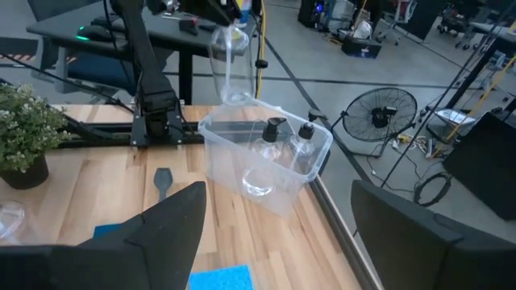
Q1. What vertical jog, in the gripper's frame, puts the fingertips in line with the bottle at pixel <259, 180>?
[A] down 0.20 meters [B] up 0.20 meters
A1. [A] down 0.20 meters

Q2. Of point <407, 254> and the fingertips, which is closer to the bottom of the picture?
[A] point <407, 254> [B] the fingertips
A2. [A] point <407, 254>

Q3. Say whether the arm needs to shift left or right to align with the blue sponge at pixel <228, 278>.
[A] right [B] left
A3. [B] left

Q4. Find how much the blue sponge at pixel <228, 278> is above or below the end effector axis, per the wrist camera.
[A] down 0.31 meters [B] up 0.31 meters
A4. [A] down 0.31 meters

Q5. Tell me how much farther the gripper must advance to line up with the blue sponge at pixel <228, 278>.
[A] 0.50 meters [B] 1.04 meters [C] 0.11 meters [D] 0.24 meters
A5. [D] 0.24 meters

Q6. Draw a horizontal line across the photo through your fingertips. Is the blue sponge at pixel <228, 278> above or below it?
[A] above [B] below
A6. [B] below

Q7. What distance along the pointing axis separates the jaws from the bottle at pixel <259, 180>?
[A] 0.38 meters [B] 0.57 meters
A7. [A] 0.38 meters

